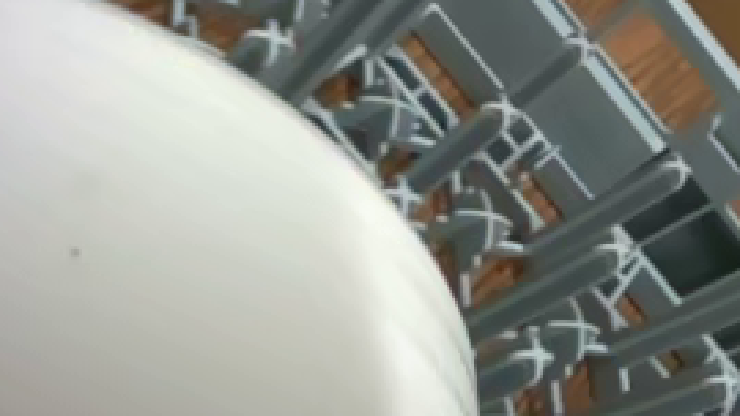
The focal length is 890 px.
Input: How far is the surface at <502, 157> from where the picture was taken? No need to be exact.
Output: I'd say 37 centimeters.
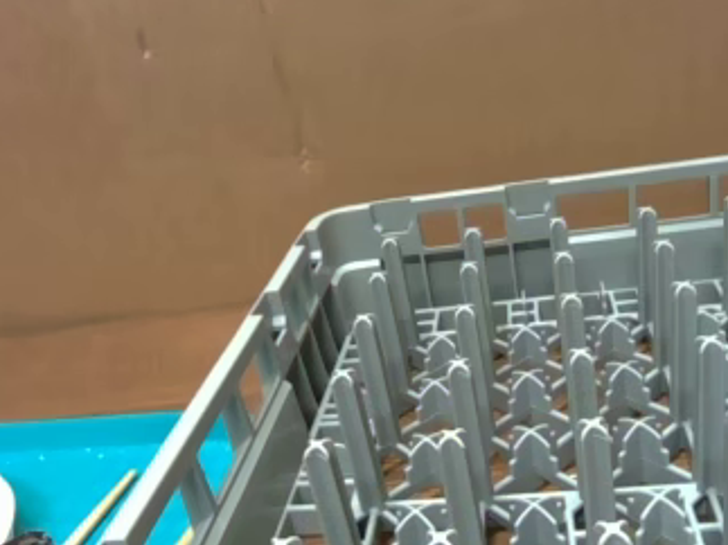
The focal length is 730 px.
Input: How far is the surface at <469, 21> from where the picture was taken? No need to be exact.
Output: I'd say 54 centimeters.
